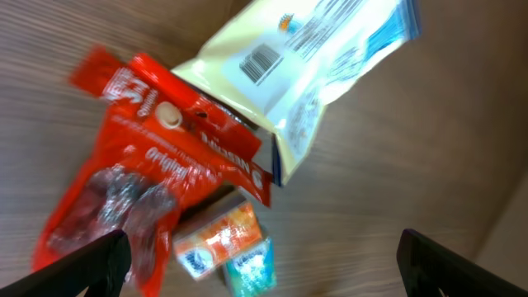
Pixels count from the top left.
Does pointing the jaws straight at the barcode at (259, 61) require an upward or a downward shift in the gripper camera image?
up
Distance, please: fingertips to the red snack bag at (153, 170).
approximately 10.1cm
What's the distance from the claw tips to the small orange box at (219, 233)?
approximately 14.1cm
distance from camera to the barcode at (259, 61)?
approximately 17.4cm
